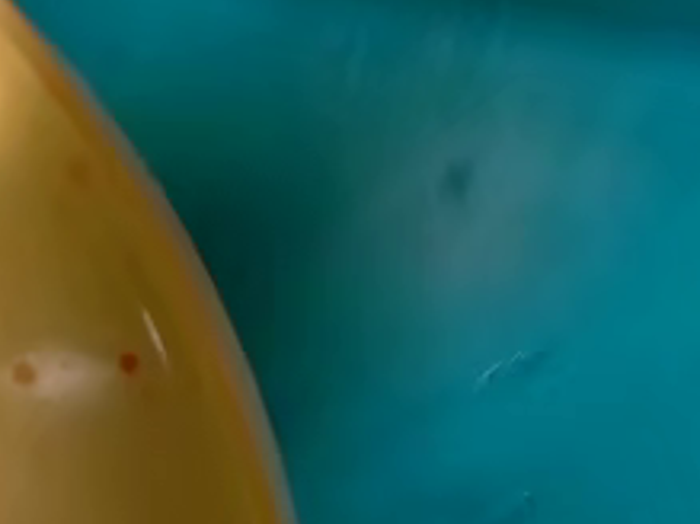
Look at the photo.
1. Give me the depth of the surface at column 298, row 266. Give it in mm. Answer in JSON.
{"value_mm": 157}
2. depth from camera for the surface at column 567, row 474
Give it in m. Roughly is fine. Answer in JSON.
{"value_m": 0.16}
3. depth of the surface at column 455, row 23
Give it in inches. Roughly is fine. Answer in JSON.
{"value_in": 6}
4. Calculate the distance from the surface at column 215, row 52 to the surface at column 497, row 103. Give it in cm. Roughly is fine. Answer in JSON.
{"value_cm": 4}
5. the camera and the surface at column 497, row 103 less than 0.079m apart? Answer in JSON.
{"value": false}
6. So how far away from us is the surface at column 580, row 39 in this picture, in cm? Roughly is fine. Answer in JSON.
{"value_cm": 16}
